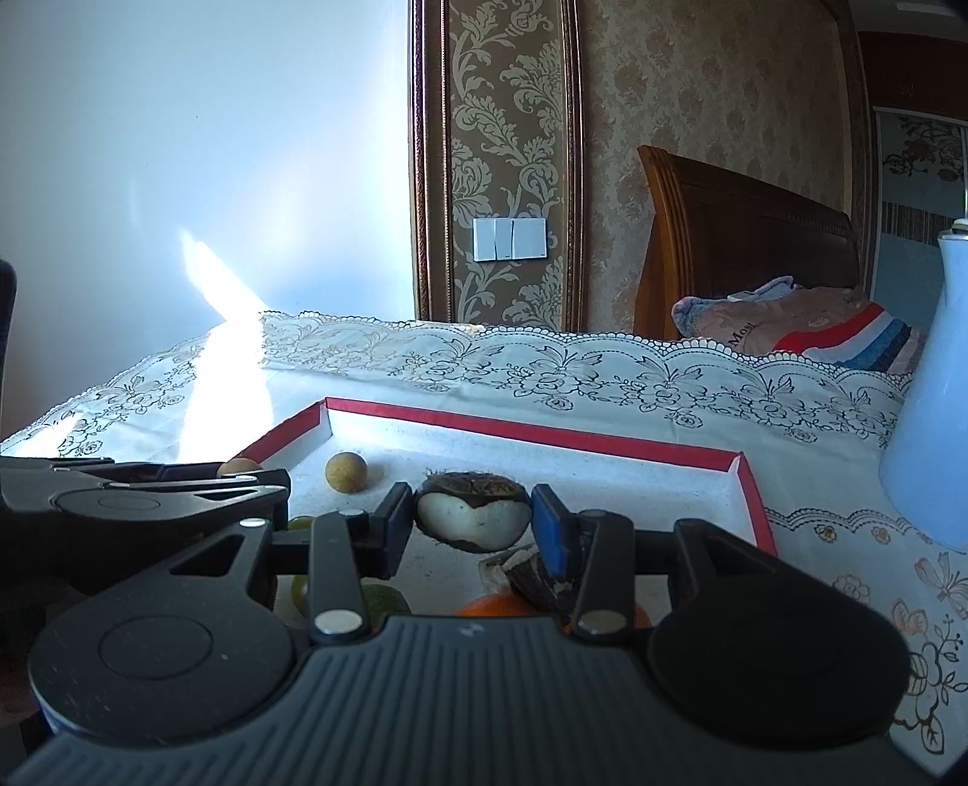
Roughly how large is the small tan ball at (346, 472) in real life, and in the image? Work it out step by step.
Actual span ≈ 2.7 cm
Opposite edges: (346, 452), (346, 493)
Span in the image = 493 − 452 = 41 px
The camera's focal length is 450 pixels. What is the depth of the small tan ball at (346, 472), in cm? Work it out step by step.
Distance = focal length × actual span ÷ span in the image = 450 × 2.7 ÷ 41 = 29.6 cm
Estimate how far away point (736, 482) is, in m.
0.249
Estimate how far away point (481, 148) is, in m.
0.826
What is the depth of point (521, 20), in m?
0.747
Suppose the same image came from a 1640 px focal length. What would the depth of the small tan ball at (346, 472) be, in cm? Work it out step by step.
Distance = focal length × actual span ÷ span in the image = 1640 × 2.7 ÷ 41 = 108.0 cm
